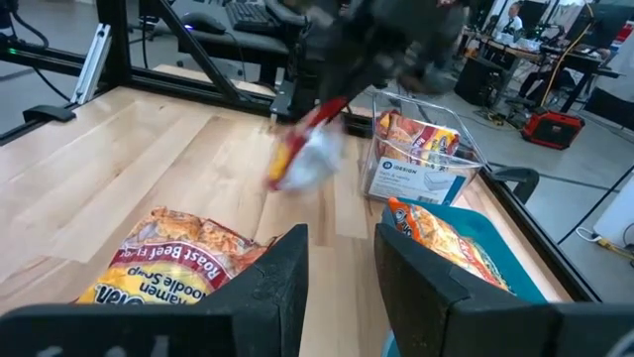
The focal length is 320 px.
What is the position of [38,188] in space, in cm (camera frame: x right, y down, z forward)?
(-30.2, 0.9, 34.5)

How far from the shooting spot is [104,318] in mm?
34

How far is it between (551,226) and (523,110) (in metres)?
2.046

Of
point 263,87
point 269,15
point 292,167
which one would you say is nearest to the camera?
point 292,167

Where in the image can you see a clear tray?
[421,149]

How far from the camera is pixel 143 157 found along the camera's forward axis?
43.6 cm

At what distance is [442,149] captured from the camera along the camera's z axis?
0.474 metres

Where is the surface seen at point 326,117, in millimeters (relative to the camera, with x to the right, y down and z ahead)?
(10, -61, 310)

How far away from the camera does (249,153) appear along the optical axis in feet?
1.654

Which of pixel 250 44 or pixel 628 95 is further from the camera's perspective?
pixel 628 95

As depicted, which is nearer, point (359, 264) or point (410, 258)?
point (410, 258)

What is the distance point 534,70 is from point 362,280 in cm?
427.9

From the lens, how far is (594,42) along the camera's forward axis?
3236 millimetres

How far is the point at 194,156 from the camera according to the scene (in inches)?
18.33

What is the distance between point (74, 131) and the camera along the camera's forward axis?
0.451m

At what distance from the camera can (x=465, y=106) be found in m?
4.012

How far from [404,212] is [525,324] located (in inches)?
11.60

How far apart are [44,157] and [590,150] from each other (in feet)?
15.726
